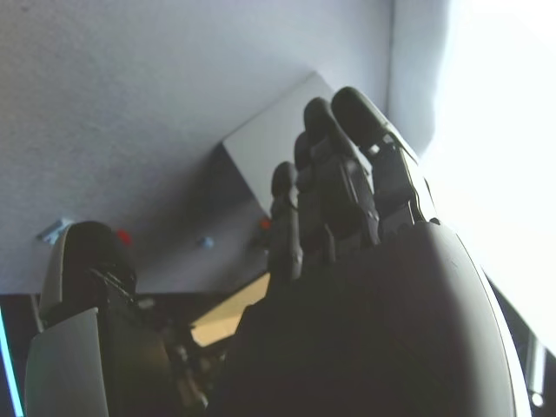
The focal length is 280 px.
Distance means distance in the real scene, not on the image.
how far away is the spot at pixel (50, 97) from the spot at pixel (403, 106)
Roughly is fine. Somewhere around 44 centimetres.
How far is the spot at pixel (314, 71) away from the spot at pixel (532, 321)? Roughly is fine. Roughly 60 centimetres.
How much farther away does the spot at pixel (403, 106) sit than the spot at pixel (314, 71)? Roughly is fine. It's 11 centimetres farther away.
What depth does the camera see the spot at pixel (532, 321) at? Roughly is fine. Somewhere near 54 centimetres.
